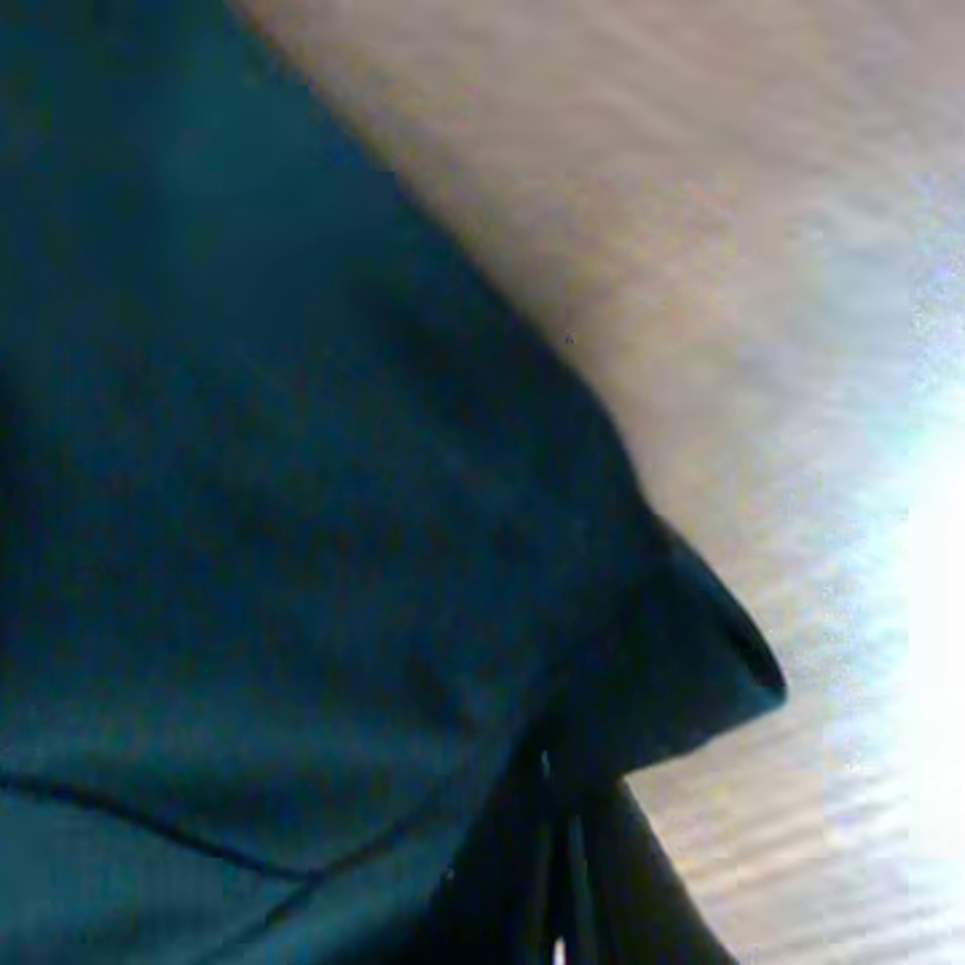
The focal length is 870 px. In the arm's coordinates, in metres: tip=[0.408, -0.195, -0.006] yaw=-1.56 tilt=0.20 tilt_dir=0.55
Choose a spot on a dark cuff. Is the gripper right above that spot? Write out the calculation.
Dark cuff: at (676, 658)
Going straight down, the gripper lands at: (559, 779)
Error right in the image ≈ 0.013 m
Error up in the image ≈ 0.016 m
Image right, in the arm's axes = (cos(yaw), sin(yaw)) = (cos(-1.56), sin(-1.56)) = (0.011, -1.000)
Image up, in the arm's axes = (-sin(yaw), cos(yaw)) = (1.000, 0.011)
Move = error right × image right + error up × image up = 0.013 × (0.011, -1.000) + 0.016 × (1.000, 0.011) = (0.016, -0.013) m
Goal = tip + move = (0.408, -0.195) + (0.016, -0.013) = (0.424, -0.208) m
Distance to move = √(0.016² + (-0.013)²) = 0.021 m
Lined up (within 0.02 m)? 0.021 ≥ 0.02, so no
